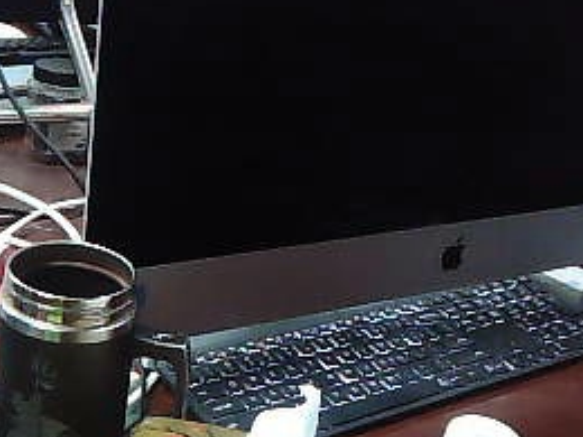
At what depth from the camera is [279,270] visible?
2.412 feet

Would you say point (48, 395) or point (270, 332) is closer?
point (48, 395)

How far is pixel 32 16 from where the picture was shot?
1.152m

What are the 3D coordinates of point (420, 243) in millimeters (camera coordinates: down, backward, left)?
(20, -807, -99)

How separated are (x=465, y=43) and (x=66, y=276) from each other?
1.079 feet

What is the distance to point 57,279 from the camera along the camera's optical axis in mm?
599

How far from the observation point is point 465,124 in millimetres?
776

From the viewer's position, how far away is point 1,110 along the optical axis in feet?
3.653

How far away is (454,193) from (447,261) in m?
0.062

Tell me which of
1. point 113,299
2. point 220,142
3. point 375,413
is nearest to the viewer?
point 113,299

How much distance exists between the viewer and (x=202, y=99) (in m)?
0.636

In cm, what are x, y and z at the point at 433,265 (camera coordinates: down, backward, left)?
(3.8, -82.8, -11.3)

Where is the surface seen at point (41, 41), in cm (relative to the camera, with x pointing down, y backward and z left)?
(-21.1, -120.9, 29.8)

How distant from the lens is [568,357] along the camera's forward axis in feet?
3.031

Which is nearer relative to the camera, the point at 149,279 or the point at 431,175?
the point at 149,279

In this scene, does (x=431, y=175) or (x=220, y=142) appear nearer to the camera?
(x=220, y=142)

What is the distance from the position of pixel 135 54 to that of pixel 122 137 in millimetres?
51

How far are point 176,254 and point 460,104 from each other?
24.0 centimetres

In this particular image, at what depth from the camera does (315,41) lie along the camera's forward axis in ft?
2.181

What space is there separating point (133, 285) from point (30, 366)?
0.248 ft

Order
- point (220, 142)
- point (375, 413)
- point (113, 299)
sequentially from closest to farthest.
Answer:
point (113, 299), point (220, 142), point (375, 413)

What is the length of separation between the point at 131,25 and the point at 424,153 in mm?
267

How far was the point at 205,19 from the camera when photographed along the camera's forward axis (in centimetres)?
61.3
